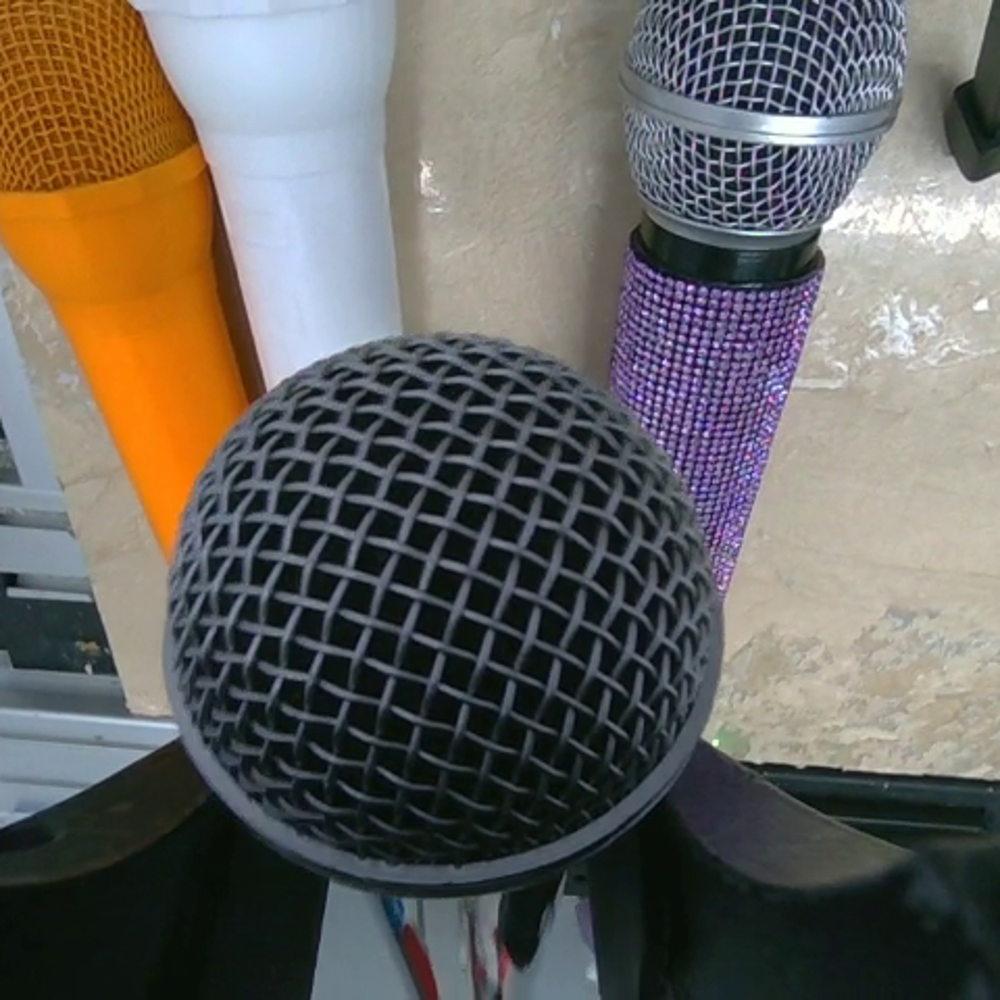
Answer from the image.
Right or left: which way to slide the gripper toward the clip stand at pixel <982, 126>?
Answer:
right
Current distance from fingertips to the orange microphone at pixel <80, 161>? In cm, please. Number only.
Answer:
11
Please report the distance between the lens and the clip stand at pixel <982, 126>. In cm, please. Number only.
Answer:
17
